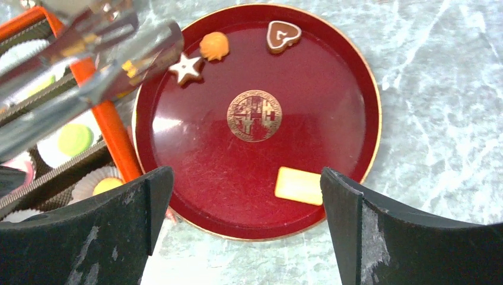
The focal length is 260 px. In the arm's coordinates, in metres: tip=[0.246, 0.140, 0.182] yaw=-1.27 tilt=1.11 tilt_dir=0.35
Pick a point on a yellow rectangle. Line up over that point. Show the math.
Yellow rectangle: at (298, 182)
Spot straight below the gripper: (268, 189)
Error right in the image ≈ 0.036 m
Error up in the image ≈ 0.008 m
Image right, in the arm's axes = (cos(yaw), sin(yaw)) = (cos(-1.27), sin(-1.27)) = (0.296, -0.955)
Image up, in the arm's axes = (-sin(yaw), cos(yaw)) = (0.955, 0.296)
Move = error right · image right + error up · image up = 0.036 · (0.296, -0.955) + 0.008 · (0.955, 0.296) = (0.018, -0.032) m
New position = tip + move = (0.246, 0.140) + (0.018, -0.032) = (0.264, 0.108) m
Length of the move = √(0.018² + (-0.032)²) = 0.037 m
Lined up to begin with (within 0.02 m)? 0.037 ≥ 0.02, so no
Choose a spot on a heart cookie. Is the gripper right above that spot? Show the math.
Heart cookie: at (283, 32)
Spot straight below the gripper: (268, 189)
Error right in the image ≈ 0.025 m
Error up in the image ≈ 0.208 m
Image right, in the arm's axes = (cos(yaw), sin(yaw)) = (cos(-1.27), sin(-1.27)) = (0.296, -0.955)
Image up, in the arm's axes = (-sin(yaw), cos(yaw)) = (0.955, 0.296)
Move = error right · image right + error up · image up = 0.025 · (0.296, -0.955) + 0.208 · (0.955, 0.296) = (0.206, 0.038) m
New position = tip + move = (0.246, 0.140) + (0.206, 0.038) = (0.452, 0.178) m
Length of the move = √(0.206² + 0.038²) = 0.209 m
Lined up (within 0.02 m)? 0.209 ≥ 0.02, so no
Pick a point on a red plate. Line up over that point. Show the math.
Red plate: at (317, 77)
Spot straight below the gripper: (268, 189)
Error right in the image ≈ 0.066 m
Error up in the image ≈ 0.145 m
Image right, in the arm's axes = (cos(yaw), sin(yaw)) = (cos(-1.27), sin(-1.27)) = (0.296, -0.955)
Image up, in the arm's axes = (-sin(yaw), cos(yaw)) = (0.955, 0.296)
Move = error right · image right + error up · image up = 0.066 · (0.296, -0.955) + 0.145 · (0.955, 0.296) = (0.158, -0.020) m
New position = tip + move = (0.246, 0.140) + (0.158, -0.020) = (0.404, 0.120) m
Length of the move = √(0.158² + (-0.020)²) = 0.159 m
Lined up to begin with (within 0.02 m)? 0.159 ≥ 0.02, so no
